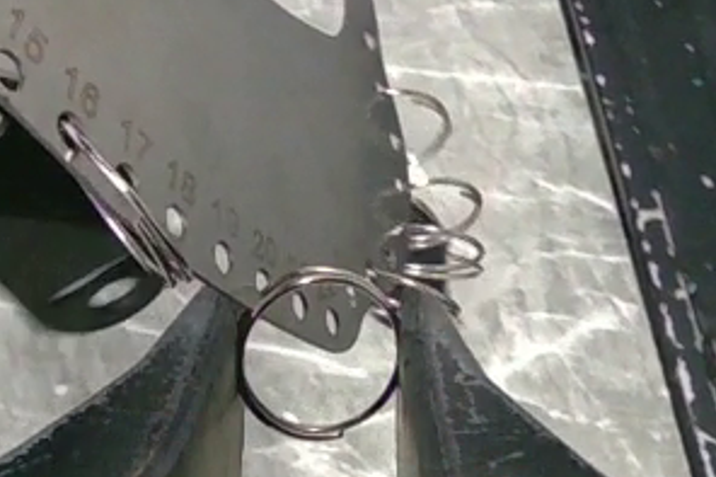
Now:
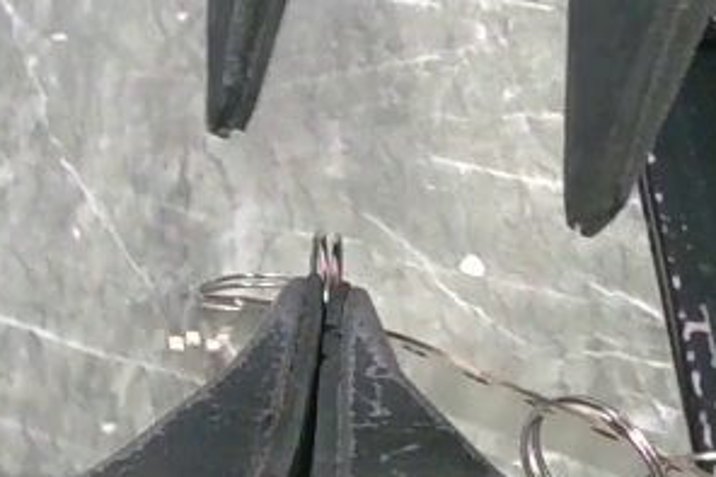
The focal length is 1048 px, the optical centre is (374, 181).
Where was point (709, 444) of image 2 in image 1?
[672, 336]
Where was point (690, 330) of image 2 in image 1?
[644, 219]
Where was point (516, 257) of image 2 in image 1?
[458, 162]
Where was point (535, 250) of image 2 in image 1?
[478, 151]
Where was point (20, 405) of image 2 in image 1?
out of view
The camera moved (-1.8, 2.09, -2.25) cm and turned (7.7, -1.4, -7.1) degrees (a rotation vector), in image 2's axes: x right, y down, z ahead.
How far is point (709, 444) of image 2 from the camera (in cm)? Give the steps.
In image 1: (672, 336)
Lens distortion: small
With the camera's turn undone = (672, 336) rotated by (-7.7, 1.4, 7.1) degrees = (679, 524)
Parallax in y = 524 - 444 = 80 px
Pixels from centre = 524 - 181 = 343 px
Depth = (focal length · move down - pixels from centre · move ahead) / parallax = (1048 · 2.09 - 343 · (-2.25)) / 80 = (2190.32 - (-771.75)) / 80 = 2962.07 / 80 = 37.0 cm
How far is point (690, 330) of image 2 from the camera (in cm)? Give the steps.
In image 1: (644, 219)
Lens distortion: small
With the camera's turn undone = (644, 219) rotated by (-7.7, 1.4, 7.1) degrees = (660, 398)
Parallax in y = 398 - 330 = 68 px
Pixels from centre = 398 - 181 = 217 px
Depth = (focal length · move down - pixels from centre · move ahead) / parallax = (1048 · 2.09 - 217 · (-2.25)) / 68 = (2190.32 - (-488.25)) / 68 = 2678.57 / 68 = 39.4 cm
